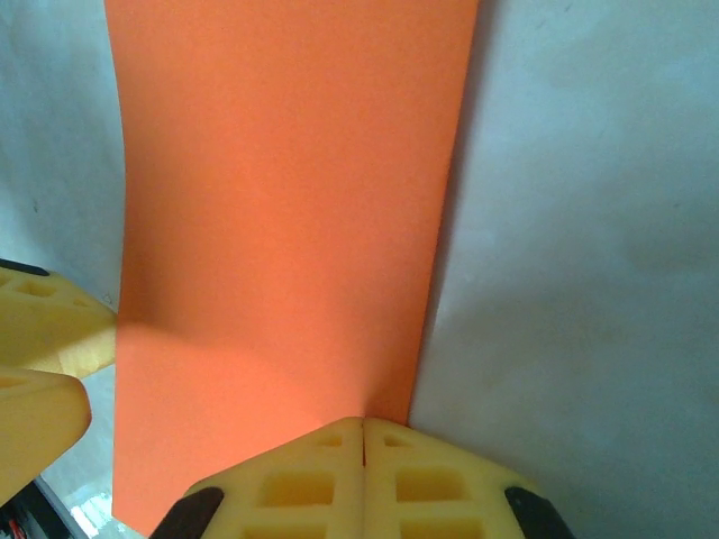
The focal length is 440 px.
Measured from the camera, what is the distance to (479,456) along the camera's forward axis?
0.072m

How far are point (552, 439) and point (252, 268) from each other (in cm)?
6.9

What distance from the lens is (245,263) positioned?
0.335 feet

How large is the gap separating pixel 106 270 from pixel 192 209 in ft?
0.209

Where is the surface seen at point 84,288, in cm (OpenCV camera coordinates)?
(-10.4, 0.5, 16.6)

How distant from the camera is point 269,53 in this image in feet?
0.272

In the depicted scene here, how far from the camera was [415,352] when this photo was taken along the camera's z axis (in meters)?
0.081

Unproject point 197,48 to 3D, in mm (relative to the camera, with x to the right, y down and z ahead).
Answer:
(-35, -49, 94)

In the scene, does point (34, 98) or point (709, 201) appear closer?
point (709, 201)

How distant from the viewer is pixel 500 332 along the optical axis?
2.78 inches

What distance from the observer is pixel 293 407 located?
105 mm

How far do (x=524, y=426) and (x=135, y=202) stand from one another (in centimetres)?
11.4

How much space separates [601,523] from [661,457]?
0.016 meters

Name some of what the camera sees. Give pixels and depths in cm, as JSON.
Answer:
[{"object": "paper", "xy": [281, 203], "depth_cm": 9.1}]

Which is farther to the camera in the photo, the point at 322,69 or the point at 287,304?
the point at 287,304

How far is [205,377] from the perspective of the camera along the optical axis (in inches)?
4.94

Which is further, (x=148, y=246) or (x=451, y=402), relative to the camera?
(x=148, y=246)

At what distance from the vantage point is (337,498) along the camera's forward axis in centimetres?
6.2
